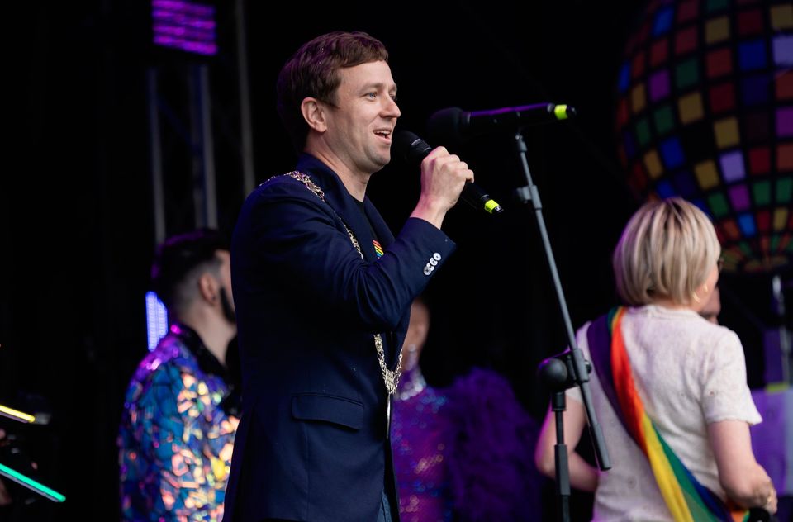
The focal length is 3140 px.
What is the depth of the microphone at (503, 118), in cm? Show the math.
Opposite edges: (426, 129), (574, 108)
Real span across the line of sight ≈ 25.0 cm
Span in pixels = √((574 - 426)² + (129 - 108)²) = 149 px
Depth = focal length · real span / span in pixels = 3140 · 25.0 / 149 = 526.8 cm
